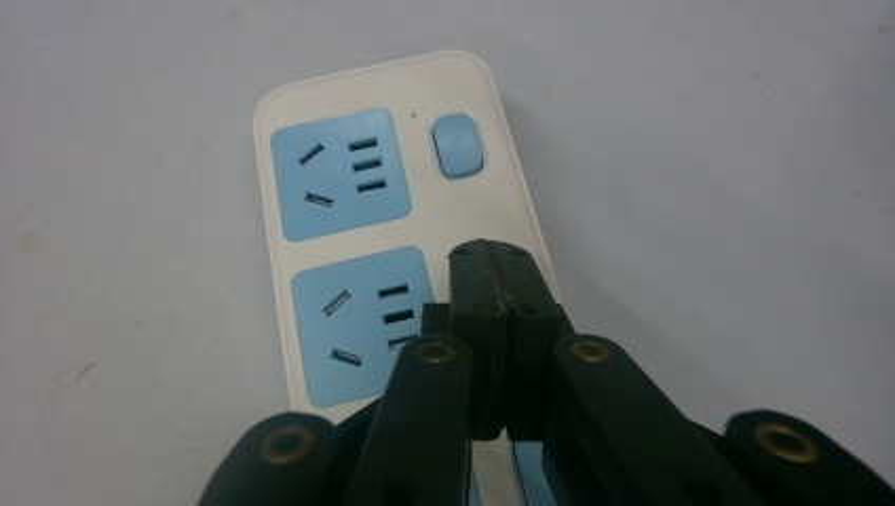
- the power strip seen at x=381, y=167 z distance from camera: 12.4 cm
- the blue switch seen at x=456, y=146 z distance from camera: 12.3 cm
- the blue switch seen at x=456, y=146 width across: 1.1 cm
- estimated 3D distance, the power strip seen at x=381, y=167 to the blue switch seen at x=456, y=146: 2.1 cm
